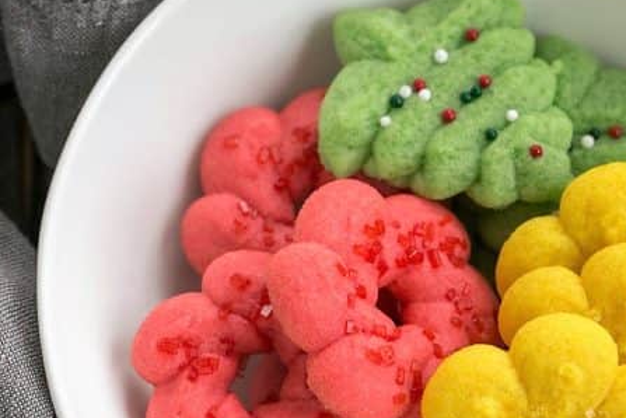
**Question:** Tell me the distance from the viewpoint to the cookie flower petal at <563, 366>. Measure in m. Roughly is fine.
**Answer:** About 0.31 m

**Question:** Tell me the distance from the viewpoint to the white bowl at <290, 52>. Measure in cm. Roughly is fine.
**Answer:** About 35 cm

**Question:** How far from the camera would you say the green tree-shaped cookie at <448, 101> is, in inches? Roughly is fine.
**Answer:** About 13 in

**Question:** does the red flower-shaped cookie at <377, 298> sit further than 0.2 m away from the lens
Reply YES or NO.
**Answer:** YES

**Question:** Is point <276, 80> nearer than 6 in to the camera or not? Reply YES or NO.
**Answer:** NO

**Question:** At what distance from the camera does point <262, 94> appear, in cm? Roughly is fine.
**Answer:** About 35 cm

